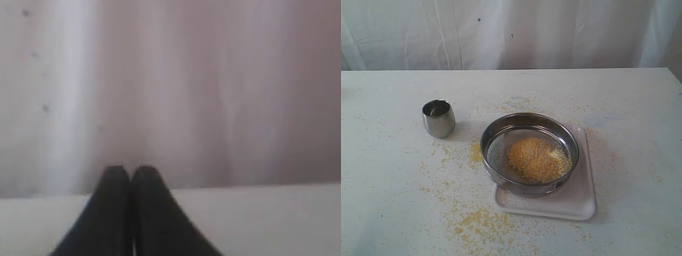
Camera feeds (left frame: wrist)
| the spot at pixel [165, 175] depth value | 85.2 cm |
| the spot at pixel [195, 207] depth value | 72.6 cm |
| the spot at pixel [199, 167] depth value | 84.1 cm |
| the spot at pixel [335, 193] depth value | 72.3 cm |
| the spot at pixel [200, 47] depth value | 77.3 cm |
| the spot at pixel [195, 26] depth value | 76.3 cm |
